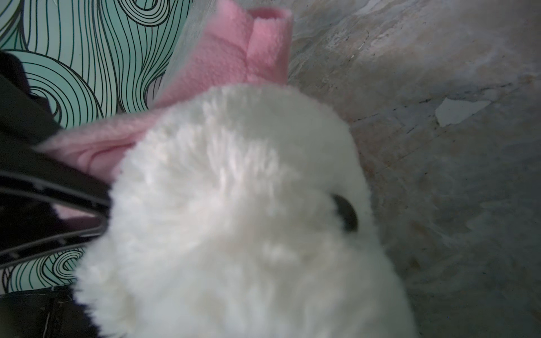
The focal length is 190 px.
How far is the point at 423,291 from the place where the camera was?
0.095 metres

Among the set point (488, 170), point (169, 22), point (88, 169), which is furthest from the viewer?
point (169, 22)

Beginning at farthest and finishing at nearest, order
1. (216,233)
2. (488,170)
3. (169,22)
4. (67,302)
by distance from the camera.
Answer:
(169,22), (67,302), (488,170), (216,233)

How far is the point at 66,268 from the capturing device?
534mm

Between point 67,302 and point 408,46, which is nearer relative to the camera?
point 408,46

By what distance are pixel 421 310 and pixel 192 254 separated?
11.4cm

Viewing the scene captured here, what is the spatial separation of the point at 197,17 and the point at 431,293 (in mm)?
540

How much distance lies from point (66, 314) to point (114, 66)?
46.3 cm

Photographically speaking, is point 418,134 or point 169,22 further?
point 169,22

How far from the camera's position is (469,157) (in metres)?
0.095

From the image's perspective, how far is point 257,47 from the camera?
101 mm

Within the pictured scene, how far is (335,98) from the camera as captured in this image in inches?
5.94

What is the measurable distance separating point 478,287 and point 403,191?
0.157 feet

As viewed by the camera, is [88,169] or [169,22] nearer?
[88,169]

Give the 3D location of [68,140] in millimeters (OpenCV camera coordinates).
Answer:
(-73, -8, 66)

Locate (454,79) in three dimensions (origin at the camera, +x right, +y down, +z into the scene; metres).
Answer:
(0.098, -0.046, 0.106)

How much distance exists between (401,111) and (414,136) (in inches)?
0.68

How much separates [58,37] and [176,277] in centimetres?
59.7

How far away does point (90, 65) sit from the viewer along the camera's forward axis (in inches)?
16.67

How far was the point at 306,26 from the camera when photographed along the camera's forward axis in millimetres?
190

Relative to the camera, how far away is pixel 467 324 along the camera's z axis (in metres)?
0.084

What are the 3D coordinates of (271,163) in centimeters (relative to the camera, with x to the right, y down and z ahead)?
(-0.2, -0.1, 5.0)

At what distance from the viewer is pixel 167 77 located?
449 mm
